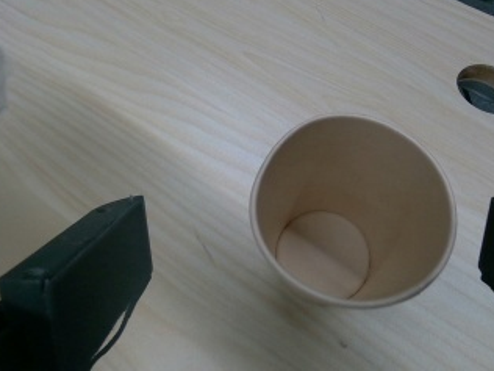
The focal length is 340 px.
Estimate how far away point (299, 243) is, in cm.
19.7
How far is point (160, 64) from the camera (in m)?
0.256
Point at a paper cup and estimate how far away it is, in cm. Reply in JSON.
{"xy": [354, 210], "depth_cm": 19.4}
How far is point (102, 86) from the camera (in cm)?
24.5
